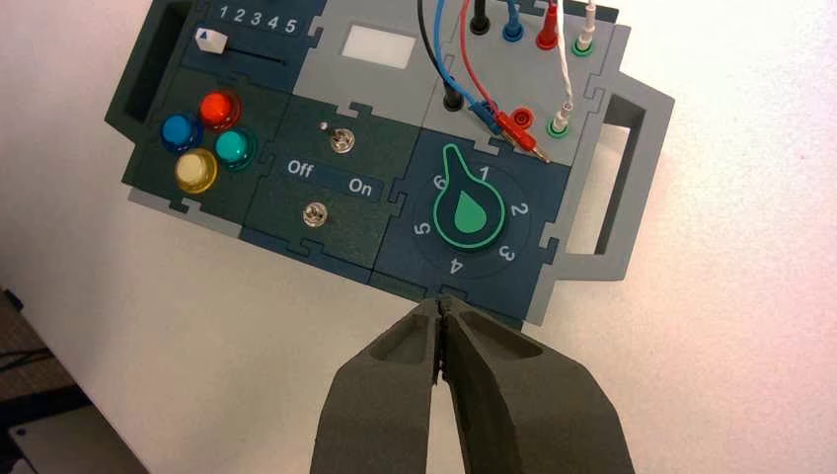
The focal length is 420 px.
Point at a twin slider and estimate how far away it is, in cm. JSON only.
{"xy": [212, 40], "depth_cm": 30.5}
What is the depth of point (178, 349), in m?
0.382
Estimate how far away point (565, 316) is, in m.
0.329
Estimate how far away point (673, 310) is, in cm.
31.5
